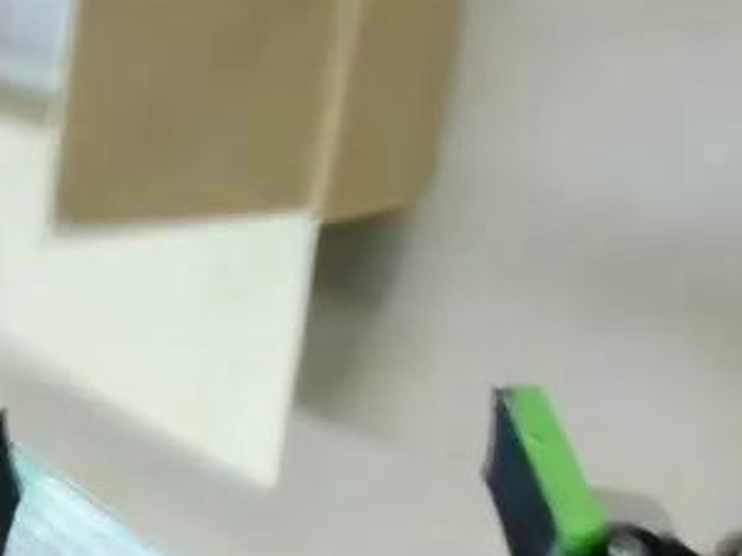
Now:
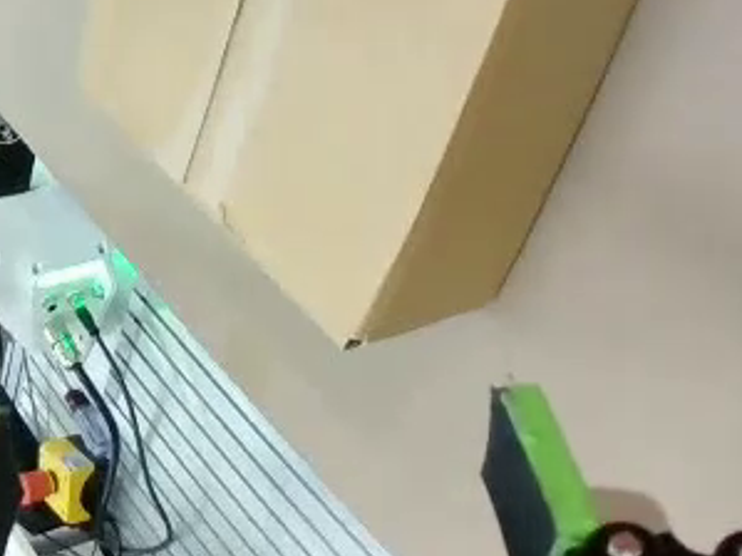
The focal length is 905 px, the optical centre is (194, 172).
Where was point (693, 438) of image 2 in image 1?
hidden
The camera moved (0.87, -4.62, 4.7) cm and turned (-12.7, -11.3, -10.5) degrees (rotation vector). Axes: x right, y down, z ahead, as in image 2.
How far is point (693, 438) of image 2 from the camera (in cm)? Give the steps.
Match in image 1: hidden, so can't triangulate
Estimated depth: about 35.0 cm
